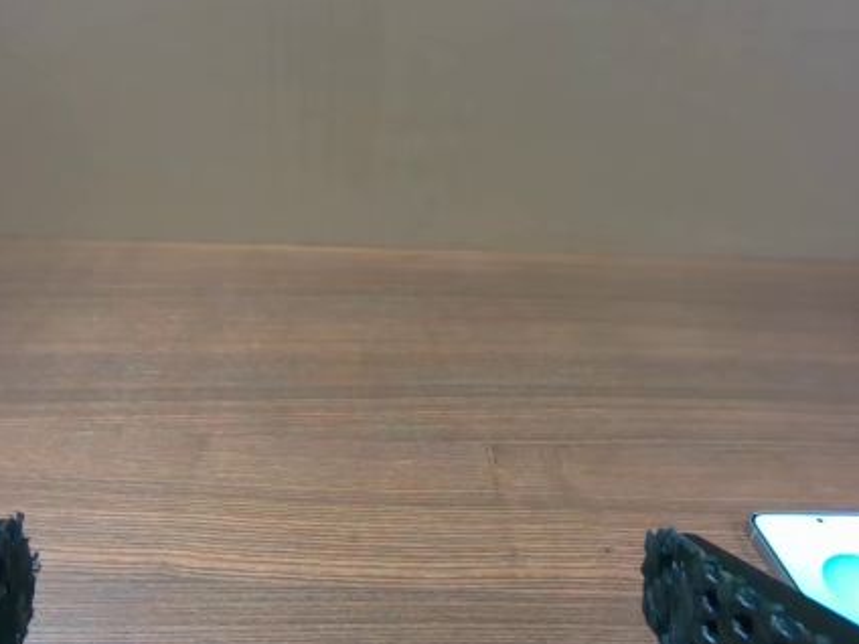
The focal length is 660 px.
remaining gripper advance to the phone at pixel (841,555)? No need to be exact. 16 centimeters.
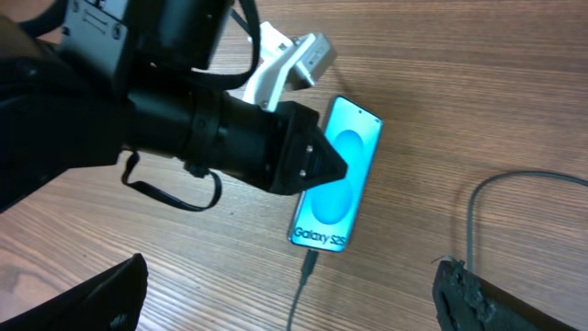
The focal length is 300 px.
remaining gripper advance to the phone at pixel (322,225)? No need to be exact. 16 centimeters.
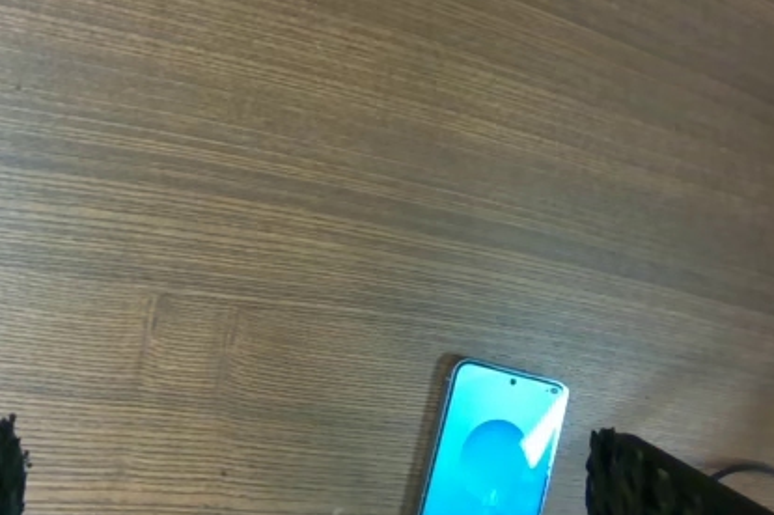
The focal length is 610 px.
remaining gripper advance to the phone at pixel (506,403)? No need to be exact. 18 centimeters.
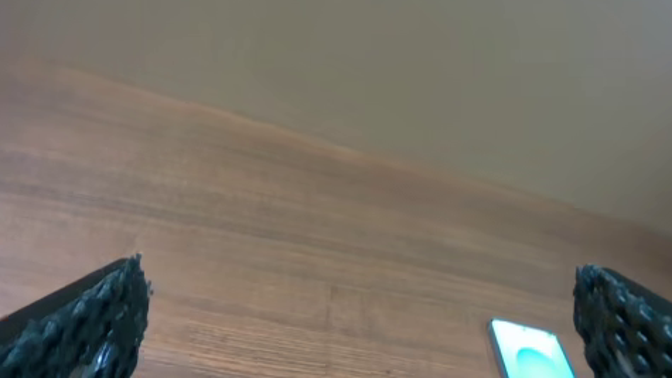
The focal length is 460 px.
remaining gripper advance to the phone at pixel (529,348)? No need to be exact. 20 centimeters.
